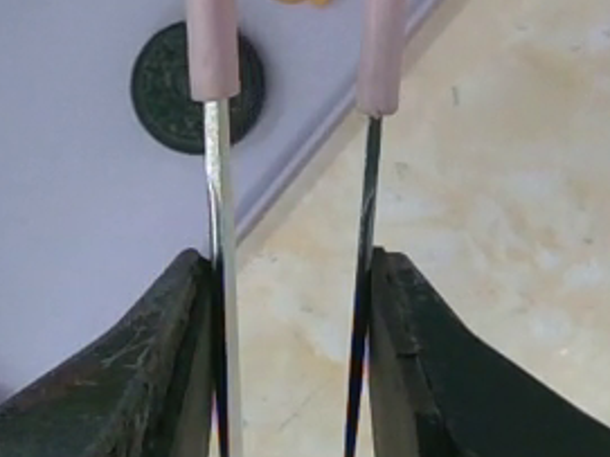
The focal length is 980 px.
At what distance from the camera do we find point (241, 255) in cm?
35.0

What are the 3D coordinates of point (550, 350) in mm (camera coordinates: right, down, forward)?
(85, 41, 341)

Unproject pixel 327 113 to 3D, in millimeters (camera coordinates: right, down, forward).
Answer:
(8, -41, 339)

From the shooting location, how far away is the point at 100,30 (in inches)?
13.60

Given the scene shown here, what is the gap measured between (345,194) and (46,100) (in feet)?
0.371

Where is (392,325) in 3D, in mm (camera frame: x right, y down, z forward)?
(10, 11, 112)

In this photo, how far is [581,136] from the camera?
33.2 centimetres

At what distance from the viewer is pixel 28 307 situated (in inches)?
14.13

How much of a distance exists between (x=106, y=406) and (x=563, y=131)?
0.892 feet

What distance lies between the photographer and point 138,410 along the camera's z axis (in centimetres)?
8.8

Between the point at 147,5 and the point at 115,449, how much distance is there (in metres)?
0.284

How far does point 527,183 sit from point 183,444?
25.5cm

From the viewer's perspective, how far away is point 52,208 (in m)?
0.354

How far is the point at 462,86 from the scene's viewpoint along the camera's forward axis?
33.5 centimetres

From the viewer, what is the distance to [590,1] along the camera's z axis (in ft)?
1.072

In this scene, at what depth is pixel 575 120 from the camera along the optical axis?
1.089ft
